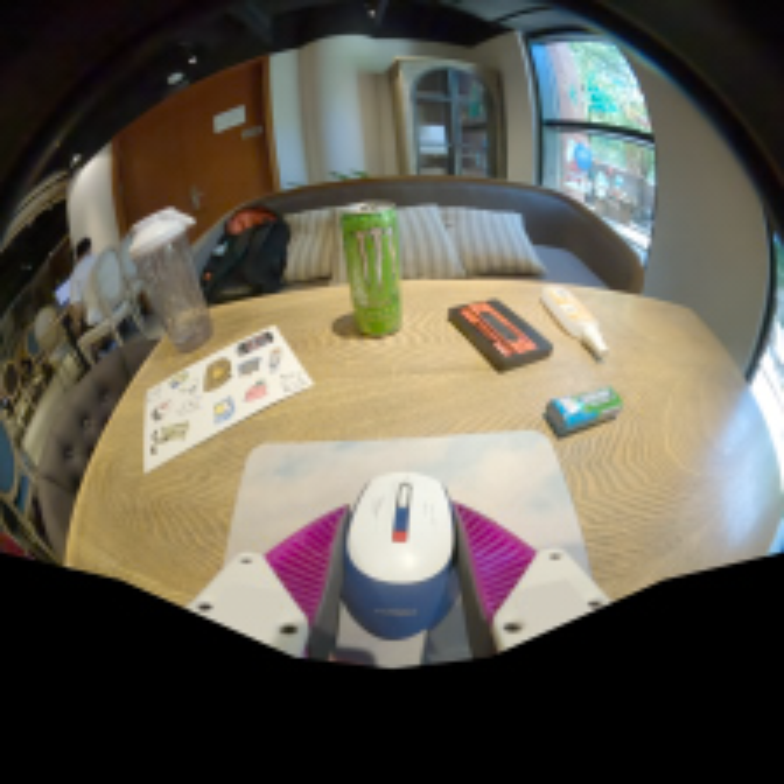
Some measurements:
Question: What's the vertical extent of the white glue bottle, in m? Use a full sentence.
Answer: As it sits, the white glue bottle is 0.021 m tall.

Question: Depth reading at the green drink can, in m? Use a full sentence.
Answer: The picture puts the green drink can at a depth of 0.275 m.

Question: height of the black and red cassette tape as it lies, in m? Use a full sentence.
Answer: The black and red cassette tape rises 0.015 m from the work surface.

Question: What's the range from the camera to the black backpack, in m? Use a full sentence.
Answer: The black backpack is at a depth of 1.018 m.

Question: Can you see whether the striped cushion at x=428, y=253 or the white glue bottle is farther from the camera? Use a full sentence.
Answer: Of the striped cushion at x=428, y=253 and the white glue bottle, the one farther from the camera is the striped cushion.

